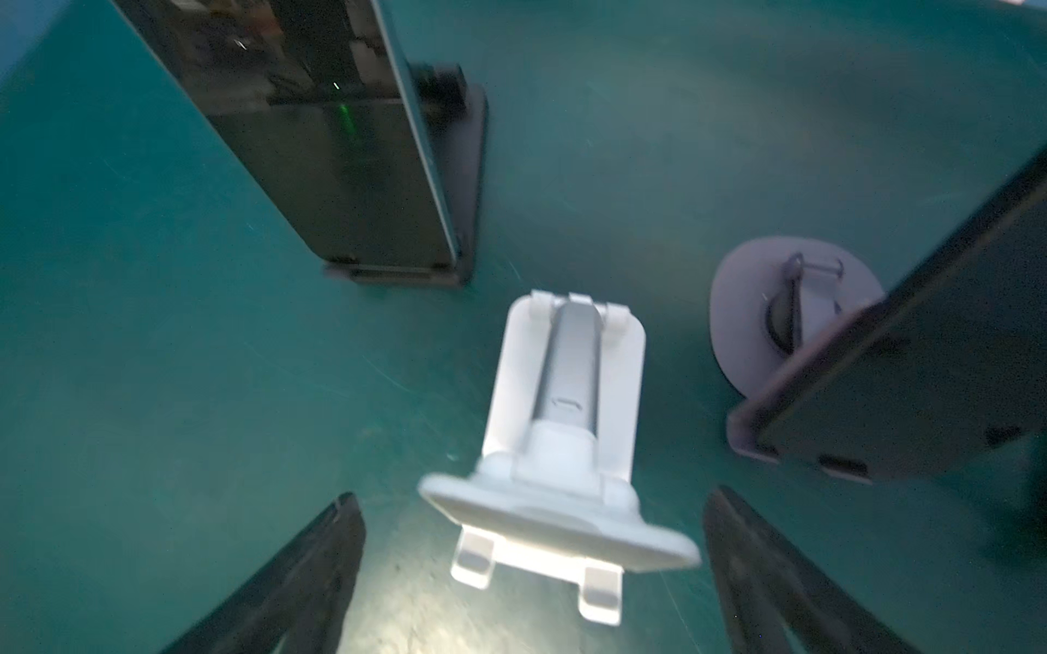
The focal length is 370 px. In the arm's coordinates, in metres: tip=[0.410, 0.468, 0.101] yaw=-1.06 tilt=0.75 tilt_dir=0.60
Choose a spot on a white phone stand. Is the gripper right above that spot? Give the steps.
White phone stand: pixel (561, 396)
Spot straight below the gripper: (537, 466)
Offset right in the image ≈ 0.011 m
Offset up in the image ≈ 0.027 m
Image right, in the arm's axes = (cos(yaw), sin(yaw)) = (cos(-1.06), sin(-1.06)) = (0.489, -0.872)
Image up, in the arm's axes = (-sin(yaw), cos(yaw)) = (0.872, 0.489)
Move = offset right * image right + offset up * image up = 0.011 * (0.489, -0.872) + 0.027 * (0.872, 0.489) = (0.029, 0.004) m
Goal = tip + move = (0.410, 0.468) + (0.029, 0.004) = (0.439, 0.472) m
Length of the move = sqrt(0.029^2 + 0.004^2) = 0.029 m
Lined up (within 0.02 m)? 0.029 >= 0.02, so no
